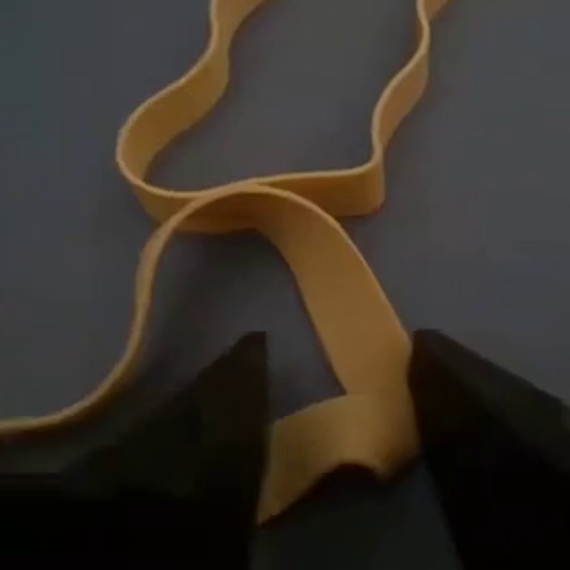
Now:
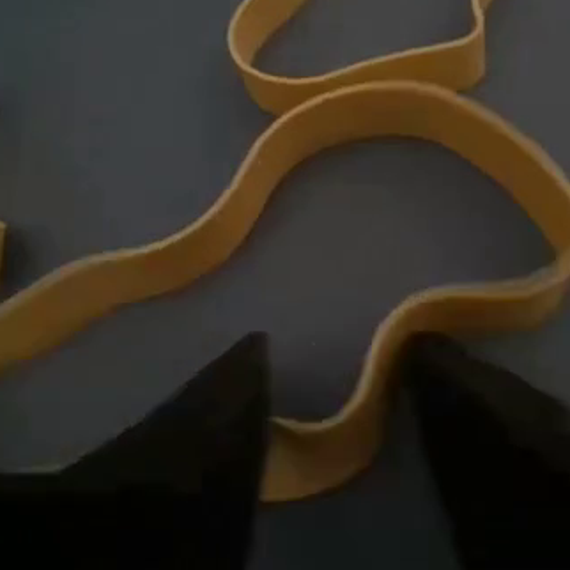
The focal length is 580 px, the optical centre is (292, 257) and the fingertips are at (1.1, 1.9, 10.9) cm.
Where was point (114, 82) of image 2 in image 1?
out of view
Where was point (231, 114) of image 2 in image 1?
[119, 227]
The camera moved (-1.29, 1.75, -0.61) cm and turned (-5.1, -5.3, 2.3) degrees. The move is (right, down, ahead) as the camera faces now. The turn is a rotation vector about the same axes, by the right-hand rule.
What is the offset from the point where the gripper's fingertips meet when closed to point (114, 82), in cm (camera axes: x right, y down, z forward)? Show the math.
In image 1: out of view, so can't triangulate
Estimated depth ≈ 15.6 cm
Right of the camera = (x − centre x) × depth ÷ focal length = (114 − 292) × 15.6 ÷ 580 = -4.8 cm
Down from the camera = (y − centre y) × depth ÷ focal length = (82 − 257) × 15.6 ÷ 580 = -4.7 cm
Offset = (right, down, depth) − fingertips = (-4.8, -4.7, 15.6) − (1.1, 1.9, 10.9) = (-5.9, -6.6, 4.7) cm
Would the fingertips close on that exact spot? no
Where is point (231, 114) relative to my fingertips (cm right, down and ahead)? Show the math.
In image 1: (119, 227)
Lens distortion: small
Without the rotation = (119, 227) rotated by (5.1, 5.3, -2.3) degrees = (173, 182)
Parallax in y = 182 − 114 = 68 px
Pixels from centre = 182 − 257 = -75 px
Depth = (focal length × move down − pixels from centre × move ahead) ÷ parallax = (580 × 1.75 − (-75) × (-0.61)) ÷ 68 = (1015 − 45.75) ÷ 68 = 969.25 ÷ 68 = 14.3 cm
Right of the camera = (x − centre x) × depth ÷ focal length = (231 − 292) × 14.3 ÷ 580 = -1.5 cm
Down from the camera = (y − centre y) × depth ÷ focal length = (114 − 257) × 14.3 ÷ 580 = -3.5 cm
Offset = (right, down, depth) − fingertips = (-1.5, -3.5, 14.3) − (1.1, 1.9, 10.9) = (-2.6, -5.4, 3.4) cm
Would the fingertips close on that exact spot? no
